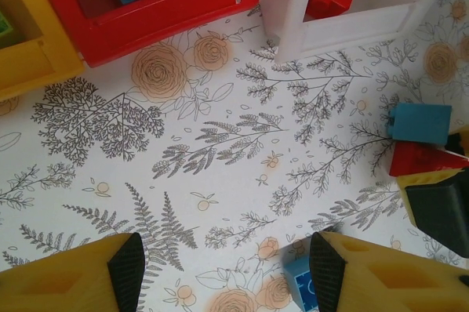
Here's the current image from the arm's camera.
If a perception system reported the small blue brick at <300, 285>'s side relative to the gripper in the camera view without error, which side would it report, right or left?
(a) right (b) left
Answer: (a)
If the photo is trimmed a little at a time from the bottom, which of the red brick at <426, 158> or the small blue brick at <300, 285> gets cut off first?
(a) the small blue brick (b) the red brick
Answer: (a)
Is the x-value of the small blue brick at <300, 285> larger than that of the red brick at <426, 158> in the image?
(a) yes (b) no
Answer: (b)
